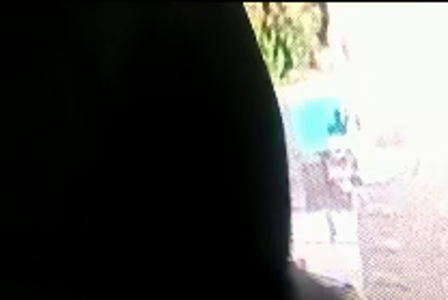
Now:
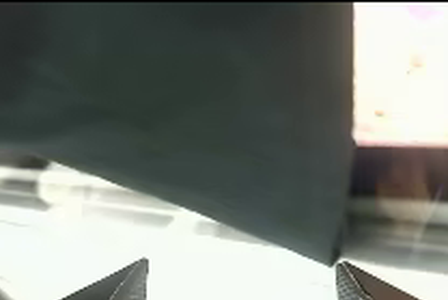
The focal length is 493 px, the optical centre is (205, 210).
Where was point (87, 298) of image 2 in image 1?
on the gripper
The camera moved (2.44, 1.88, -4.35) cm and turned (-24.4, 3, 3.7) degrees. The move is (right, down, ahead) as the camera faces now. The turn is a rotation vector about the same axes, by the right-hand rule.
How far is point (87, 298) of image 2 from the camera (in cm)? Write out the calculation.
In image 1: it moves with the camera, so can't triangulate
Depth: about 12.9 cm
